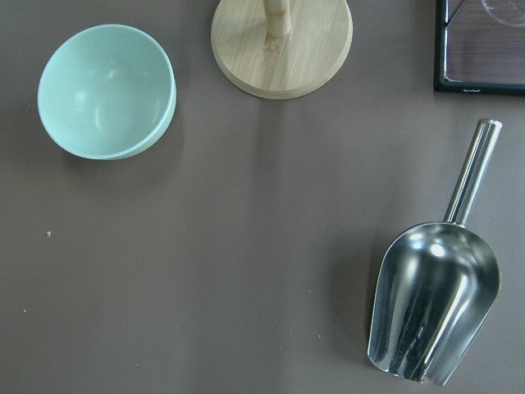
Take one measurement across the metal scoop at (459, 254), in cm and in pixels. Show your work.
Real size ≈ 8.3 cm
Edge pixels: (406, 230), (499, 273)
Apparent size = √((499 − 406)² + (273 − 230)²) = 102 px
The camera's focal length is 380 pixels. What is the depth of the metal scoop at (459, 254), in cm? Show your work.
Depth = focal length × real size / apparent size = 380 × 8.3 / 102 = 30.9 cm
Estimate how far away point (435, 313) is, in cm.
33.5
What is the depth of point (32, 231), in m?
0.403
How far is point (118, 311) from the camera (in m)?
0.382
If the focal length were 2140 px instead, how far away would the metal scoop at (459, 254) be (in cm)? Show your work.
Depth = focal length × real size / apparent size = 2140 × 8.3 / 102 = 174.1 cm
